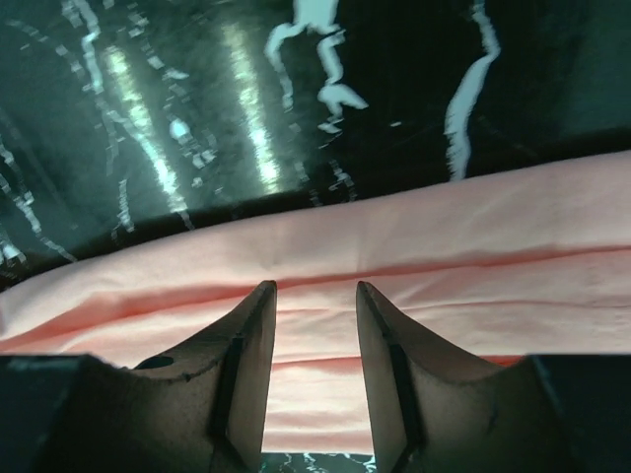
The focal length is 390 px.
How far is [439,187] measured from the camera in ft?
0.420

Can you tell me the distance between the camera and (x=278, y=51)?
0.112 m

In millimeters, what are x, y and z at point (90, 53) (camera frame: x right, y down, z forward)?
(-72, -59, 121)

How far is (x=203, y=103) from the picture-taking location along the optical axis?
12.6 centimetres

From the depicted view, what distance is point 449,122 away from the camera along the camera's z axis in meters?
0.117

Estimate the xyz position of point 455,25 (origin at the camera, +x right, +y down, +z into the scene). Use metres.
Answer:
(0.036, -0.057, 0.100)

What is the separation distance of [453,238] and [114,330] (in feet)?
0.554

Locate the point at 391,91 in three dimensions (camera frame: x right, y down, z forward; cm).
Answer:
(2.1, -4.4, 11.3)

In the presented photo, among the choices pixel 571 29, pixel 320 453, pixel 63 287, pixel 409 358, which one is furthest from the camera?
pixel 320 453

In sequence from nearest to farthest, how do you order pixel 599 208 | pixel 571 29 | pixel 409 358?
pixel 409 358
pixel 571 29
pixel 599 208

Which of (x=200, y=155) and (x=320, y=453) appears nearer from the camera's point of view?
(x=200, y=155)

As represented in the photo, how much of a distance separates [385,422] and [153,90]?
12.0cm

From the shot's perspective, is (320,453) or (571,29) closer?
(571,29)

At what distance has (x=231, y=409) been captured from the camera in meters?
0.075

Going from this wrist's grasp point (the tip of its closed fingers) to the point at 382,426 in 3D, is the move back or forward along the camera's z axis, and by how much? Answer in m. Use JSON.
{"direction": "back", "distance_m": 0.056}

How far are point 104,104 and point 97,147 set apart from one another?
19mm

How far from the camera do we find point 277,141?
0.130 m

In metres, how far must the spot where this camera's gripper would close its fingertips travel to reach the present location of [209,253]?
0.046

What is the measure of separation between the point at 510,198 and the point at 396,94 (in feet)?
0.160

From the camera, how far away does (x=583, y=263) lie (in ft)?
0.434

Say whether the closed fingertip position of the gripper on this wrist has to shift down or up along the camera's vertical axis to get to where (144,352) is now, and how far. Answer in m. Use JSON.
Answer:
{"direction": "down", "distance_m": 0.040}

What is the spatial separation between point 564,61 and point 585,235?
0.056 m

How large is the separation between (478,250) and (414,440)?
0.087 m

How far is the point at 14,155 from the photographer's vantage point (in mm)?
152

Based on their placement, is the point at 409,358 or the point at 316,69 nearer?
the point at 409,358

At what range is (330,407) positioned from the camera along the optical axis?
0.223 metres

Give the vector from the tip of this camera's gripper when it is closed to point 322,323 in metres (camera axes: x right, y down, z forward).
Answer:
(0.003, 0.017, 0.018)
